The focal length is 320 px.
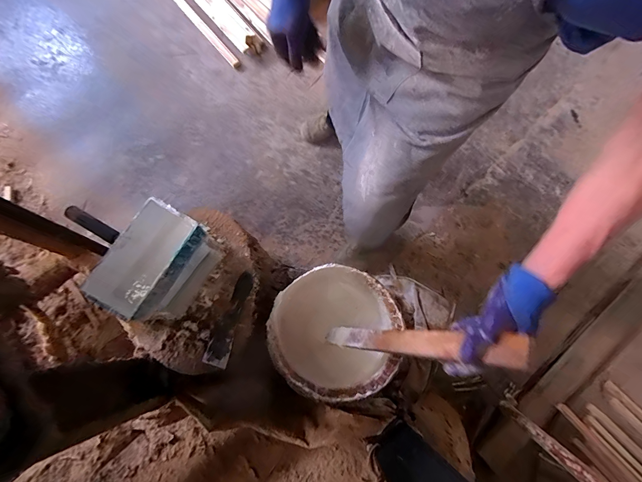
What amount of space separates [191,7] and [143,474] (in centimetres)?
186.1

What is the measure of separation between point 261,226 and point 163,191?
427 millimetres

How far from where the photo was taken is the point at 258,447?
988 millimetres

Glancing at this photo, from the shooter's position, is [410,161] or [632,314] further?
[632,314]

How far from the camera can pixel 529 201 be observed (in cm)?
124.2

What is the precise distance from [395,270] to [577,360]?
2.083 ft

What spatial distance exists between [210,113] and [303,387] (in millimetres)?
1196

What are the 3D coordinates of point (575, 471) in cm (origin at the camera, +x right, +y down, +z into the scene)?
(51.2, 46.4, 63.5)

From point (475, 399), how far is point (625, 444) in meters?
0.435

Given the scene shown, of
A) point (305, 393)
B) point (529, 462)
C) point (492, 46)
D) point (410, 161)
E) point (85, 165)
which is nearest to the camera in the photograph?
point (492, 46)

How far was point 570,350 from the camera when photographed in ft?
3.444

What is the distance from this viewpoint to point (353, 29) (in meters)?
0.550

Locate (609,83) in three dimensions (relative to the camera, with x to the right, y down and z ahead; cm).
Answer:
(127.2, -69.5, 139.4)

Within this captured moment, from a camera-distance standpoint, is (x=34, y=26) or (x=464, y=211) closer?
(x=464, y=211)

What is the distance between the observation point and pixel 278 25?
1.665 feet

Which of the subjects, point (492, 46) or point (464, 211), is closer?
point (492, 46)

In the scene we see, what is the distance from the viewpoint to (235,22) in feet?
4.534

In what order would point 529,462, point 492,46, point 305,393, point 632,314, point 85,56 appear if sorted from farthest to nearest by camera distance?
point 85,56
point 632,314
point 529,462
point 305,393
point 492,46

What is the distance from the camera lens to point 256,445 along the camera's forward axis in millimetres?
987

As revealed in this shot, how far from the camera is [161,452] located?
976mm

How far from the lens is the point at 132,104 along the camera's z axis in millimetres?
1396

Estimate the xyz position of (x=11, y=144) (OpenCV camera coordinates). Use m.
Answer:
(-1.309, -0.409, 1.335)

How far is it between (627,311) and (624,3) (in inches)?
50.79
